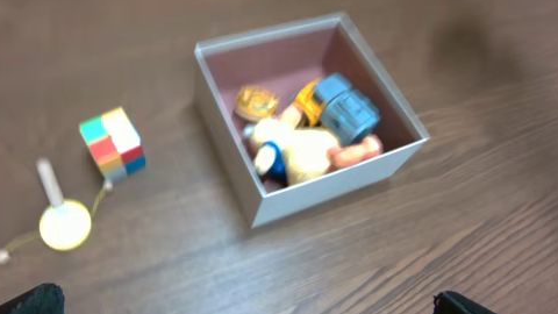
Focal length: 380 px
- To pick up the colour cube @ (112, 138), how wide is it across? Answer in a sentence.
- The real width of the colour cube @ (112, 138) is roughly 2.0 inches.
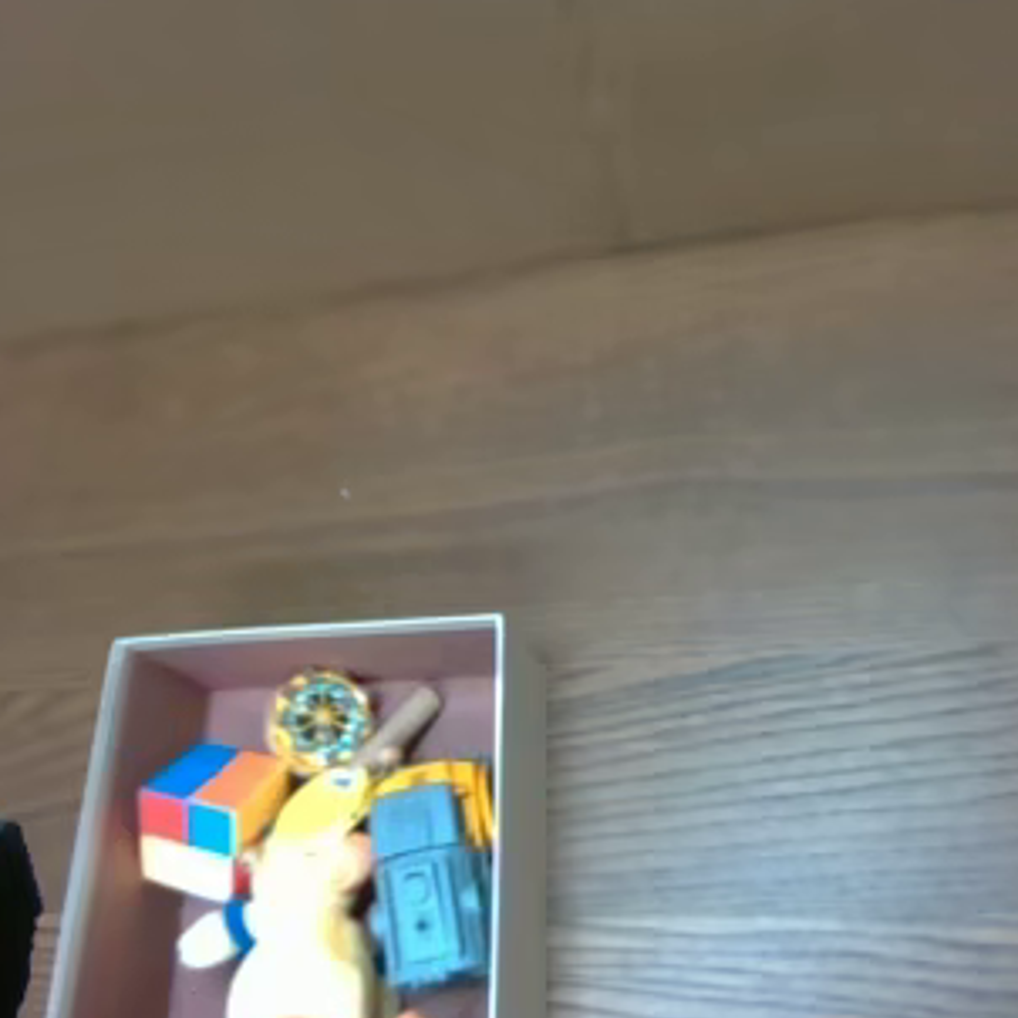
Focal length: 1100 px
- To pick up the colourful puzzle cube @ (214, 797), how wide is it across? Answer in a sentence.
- The real width of the colourful puzzle cube @ (214, 797) is roughly 2.2 inches.
